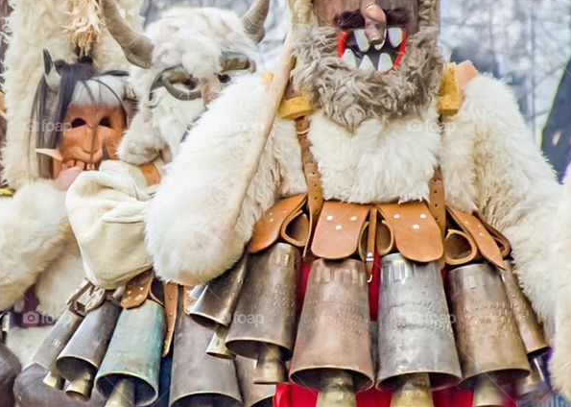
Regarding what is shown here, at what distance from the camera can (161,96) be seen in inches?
568

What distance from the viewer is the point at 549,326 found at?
11106 mm

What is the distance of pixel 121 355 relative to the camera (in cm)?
1267

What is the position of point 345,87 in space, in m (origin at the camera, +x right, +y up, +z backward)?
(0.19, 0.37, -11.58)

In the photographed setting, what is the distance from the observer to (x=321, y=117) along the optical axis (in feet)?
38.6

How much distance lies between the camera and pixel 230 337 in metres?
11.2

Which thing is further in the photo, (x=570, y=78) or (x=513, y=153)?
(x=570, y=78)

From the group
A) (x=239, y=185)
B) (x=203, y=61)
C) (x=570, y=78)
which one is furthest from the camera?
(x=570, y=78)

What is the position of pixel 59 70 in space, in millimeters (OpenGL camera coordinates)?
(-979, 575, -15840)

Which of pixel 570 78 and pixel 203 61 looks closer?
pixel 203 61

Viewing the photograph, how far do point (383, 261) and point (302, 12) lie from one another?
102 centimetres

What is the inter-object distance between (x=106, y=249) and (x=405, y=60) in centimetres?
195

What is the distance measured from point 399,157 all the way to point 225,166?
0.55 meters

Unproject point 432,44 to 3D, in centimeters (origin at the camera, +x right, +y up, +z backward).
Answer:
(47, 51, -1172)

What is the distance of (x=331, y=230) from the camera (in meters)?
11.4

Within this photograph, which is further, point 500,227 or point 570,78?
point 570,78

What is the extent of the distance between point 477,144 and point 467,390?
864 mm

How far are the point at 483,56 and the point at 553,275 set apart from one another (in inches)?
545

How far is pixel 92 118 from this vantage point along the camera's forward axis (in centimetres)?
1545

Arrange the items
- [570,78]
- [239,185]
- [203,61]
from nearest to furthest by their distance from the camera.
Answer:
[239,185] → [203,61] → [570,78]

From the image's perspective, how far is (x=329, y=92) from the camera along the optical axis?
11626 mm

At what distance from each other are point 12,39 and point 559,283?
6.31 m

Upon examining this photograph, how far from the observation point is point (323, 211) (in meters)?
11.5
